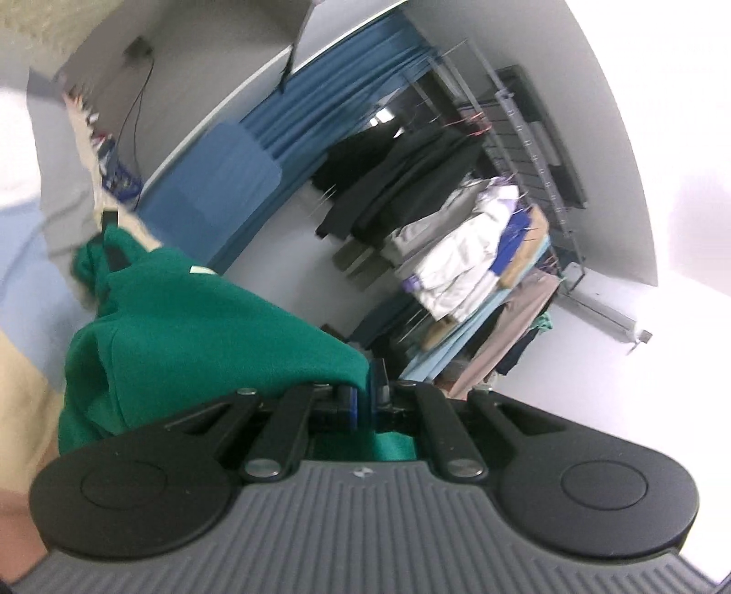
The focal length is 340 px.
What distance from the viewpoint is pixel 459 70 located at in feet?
5.98

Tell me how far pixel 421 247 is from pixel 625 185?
1.38 meters

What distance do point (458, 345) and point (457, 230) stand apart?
0.65 m

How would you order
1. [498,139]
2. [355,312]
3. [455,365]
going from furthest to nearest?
[355,312]
[455,365]
[498,139]

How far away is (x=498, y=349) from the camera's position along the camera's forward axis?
71.57 inches

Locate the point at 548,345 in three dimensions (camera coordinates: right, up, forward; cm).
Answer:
(135.2, -42.6, 224.2)

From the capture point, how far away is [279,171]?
1242 millimetres

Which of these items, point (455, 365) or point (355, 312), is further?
point (355, 312)

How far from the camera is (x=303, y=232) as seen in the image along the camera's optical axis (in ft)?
7.30

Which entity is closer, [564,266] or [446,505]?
[446,505]

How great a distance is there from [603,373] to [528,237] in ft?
3.63

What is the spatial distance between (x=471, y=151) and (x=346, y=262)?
107.7 centimetres

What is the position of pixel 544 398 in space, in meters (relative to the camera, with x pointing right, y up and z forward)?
(1.226, -0.756, 2.016)

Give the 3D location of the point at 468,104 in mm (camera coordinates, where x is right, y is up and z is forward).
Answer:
(630, 1115, 1807)

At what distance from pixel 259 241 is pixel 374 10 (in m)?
1.56

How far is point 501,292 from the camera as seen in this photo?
5.691 ft

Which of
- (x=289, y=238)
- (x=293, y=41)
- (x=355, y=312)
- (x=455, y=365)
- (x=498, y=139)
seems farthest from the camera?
(x=355, y=312)

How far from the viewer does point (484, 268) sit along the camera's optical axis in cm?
145.2

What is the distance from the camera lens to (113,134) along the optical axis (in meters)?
0.91

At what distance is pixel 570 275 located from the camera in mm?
2212

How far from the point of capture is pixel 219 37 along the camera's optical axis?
36.28 inches

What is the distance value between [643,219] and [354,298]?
213.6cm
